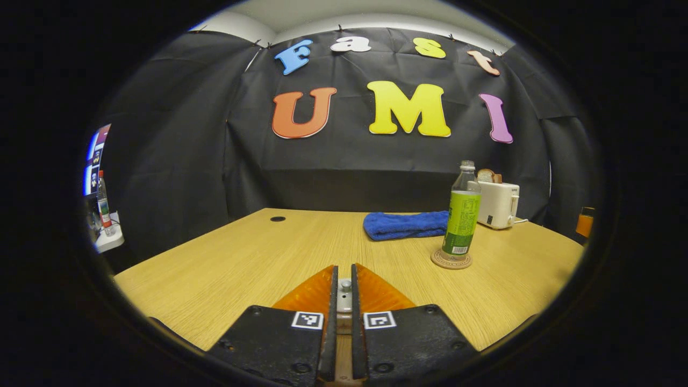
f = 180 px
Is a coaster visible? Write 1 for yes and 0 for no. 1
